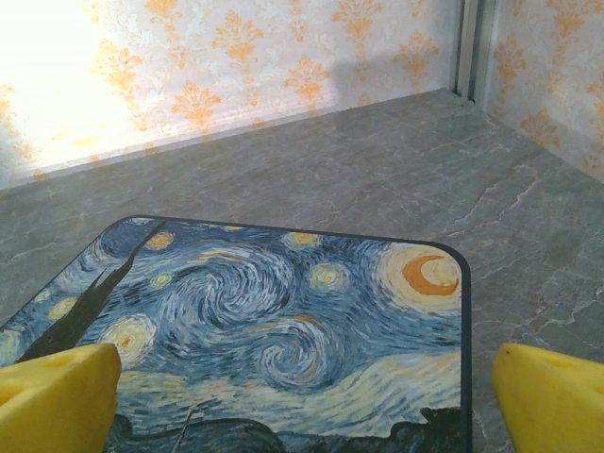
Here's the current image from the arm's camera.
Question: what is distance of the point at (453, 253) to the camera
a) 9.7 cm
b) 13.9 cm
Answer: b)

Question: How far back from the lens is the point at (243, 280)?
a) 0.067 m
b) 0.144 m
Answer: b)

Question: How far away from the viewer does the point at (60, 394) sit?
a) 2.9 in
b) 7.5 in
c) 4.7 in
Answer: a)

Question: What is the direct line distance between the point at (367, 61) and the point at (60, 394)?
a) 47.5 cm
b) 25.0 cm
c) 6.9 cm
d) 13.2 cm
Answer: a)

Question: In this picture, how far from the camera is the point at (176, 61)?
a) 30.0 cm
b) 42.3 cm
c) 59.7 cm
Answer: b)

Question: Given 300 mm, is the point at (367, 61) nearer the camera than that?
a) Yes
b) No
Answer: b)

